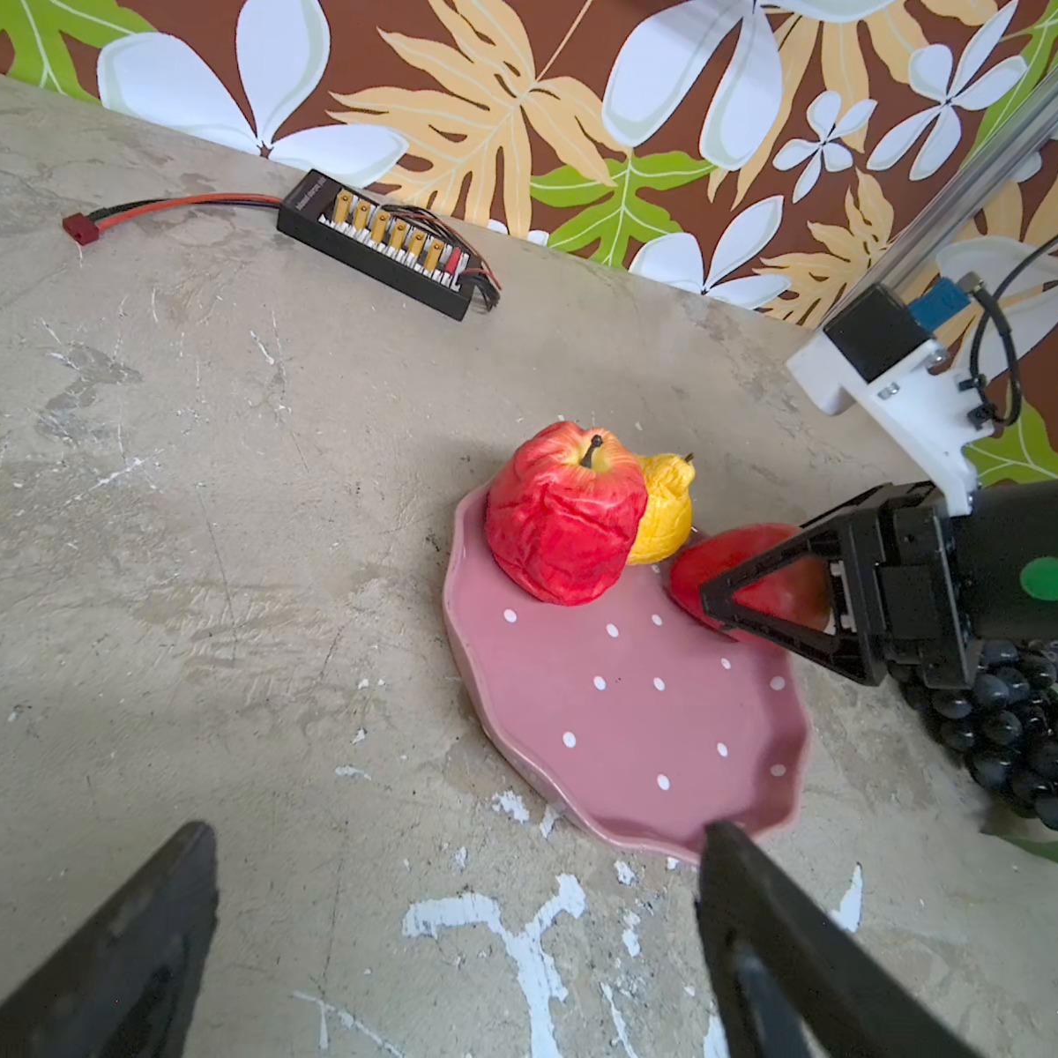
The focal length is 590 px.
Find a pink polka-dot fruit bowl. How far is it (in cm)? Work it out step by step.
Location: (648, 718)
Edges: (449, 563), (791, 821)
Span in the image = √((791 − 449)² + (821 − 563)²) = 428 px
Physical span ≈ 17.8 cm
Distance = focal length × physical span ÷ span in the image = 590 × 17.8 ÷ 428 = 24.5 cm
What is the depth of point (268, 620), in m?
0.24
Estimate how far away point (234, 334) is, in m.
0.33
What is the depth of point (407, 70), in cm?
46.8
